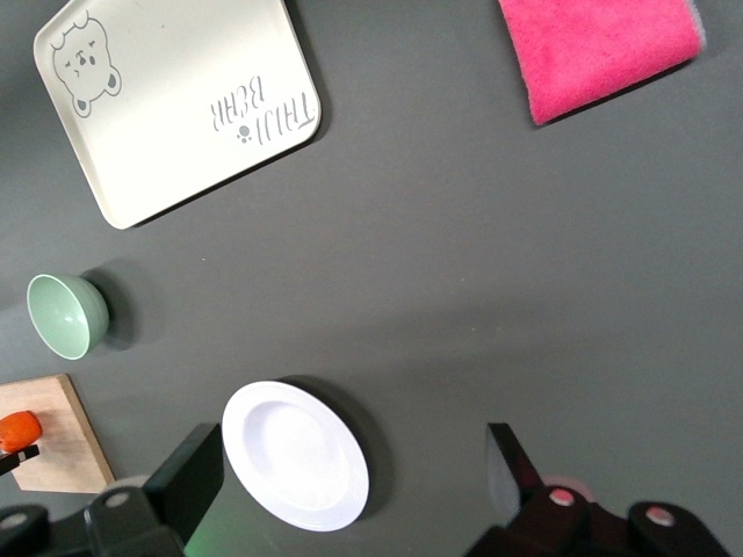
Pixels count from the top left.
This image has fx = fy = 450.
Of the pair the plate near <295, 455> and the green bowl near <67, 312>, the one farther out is the green bowl.
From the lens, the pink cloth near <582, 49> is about 34.1 cm away.
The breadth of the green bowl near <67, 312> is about 13.5 cm.
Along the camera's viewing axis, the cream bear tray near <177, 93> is 52.4 cm out.
